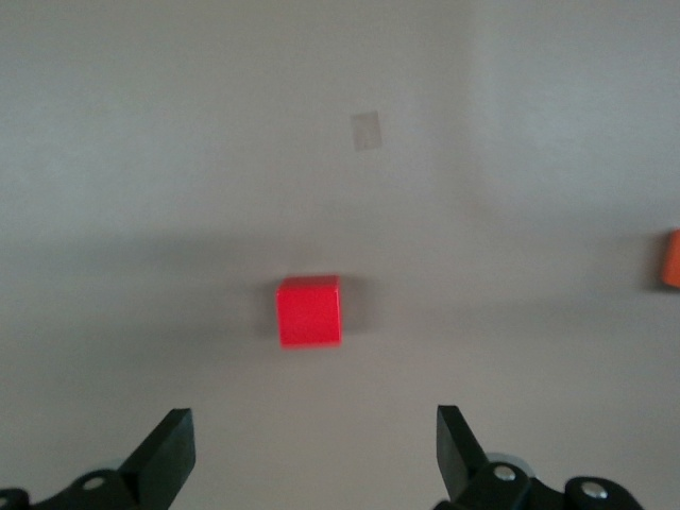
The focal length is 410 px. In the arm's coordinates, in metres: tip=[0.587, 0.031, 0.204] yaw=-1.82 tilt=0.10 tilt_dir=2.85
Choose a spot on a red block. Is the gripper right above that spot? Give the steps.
Red block: pixel (308, 300)
Spot straight below the gripper: (331, 300)
Offset right in the picture ≈ -0.017 m
Offset up in the picture ≈ 0.001 m
Picture right, in the arm's axes = (cos(yaw), sin(yaw)) = (cos(-1.82), sin(-1.82)) = (-0.247, -0.969)
Picture up, in the arm's axes = (-sin(yaw), cos(yaw)) = (0.969, -0.247)
Move = offset right × picture right + offset up × picture up = -0.017 × (-0.247, -0.969) + 0.001 × (0.969, -0.247) = (0.005, 0.016) m
New position = tip + move = (0.587, 0.031) + (0.005, 0.016) = (0.592, 0.047) m
Distance to move = √(0.005² + 0.016²) = 0.017 m
Lined up (within 0.02 m)? 0.017 < 0.02, so yes
